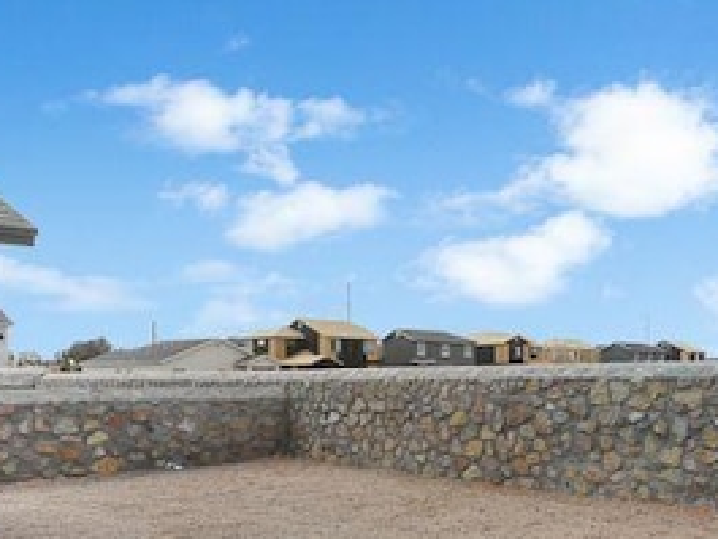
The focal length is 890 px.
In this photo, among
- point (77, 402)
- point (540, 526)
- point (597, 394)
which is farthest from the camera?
point (77, 402)

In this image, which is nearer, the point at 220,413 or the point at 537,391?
the point at 537,391

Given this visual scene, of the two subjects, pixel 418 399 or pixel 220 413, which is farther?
pixel 220 413

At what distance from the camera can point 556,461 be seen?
960cm

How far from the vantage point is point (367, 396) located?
12950 millimetres

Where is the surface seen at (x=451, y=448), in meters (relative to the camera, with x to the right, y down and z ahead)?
(1.18, 2.27, 11.12)

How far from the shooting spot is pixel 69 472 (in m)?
13.0

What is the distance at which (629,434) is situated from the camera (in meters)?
8.80

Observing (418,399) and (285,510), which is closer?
(285,510)

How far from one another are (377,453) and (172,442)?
10.7ft

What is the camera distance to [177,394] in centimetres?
1415

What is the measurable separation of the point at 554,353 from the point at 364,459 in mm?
21310

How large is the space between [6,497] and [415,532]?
18.5 ft

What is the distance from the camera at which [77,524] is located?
360 inches

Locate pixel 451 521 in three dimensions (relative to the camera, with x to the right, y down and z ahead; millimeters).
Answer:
(884, 2387, 8304)

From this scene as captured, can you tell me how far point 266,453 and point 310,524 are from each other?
6.21 m

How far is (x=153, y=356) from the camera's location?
49903 millimetres

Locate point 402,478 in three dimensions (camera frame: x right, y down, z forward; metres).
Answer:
(0.59, 2.69, 11.44)

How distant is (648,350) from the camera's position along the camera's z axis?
97.4ft

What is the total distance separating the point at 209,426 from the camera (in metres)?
14.2

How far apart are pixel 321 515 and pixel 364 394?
414 cm

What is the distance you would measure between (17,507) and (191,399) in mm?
4086

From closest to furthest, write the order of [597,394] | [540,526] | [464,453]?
[540,526] → [597,394] → [464,453]
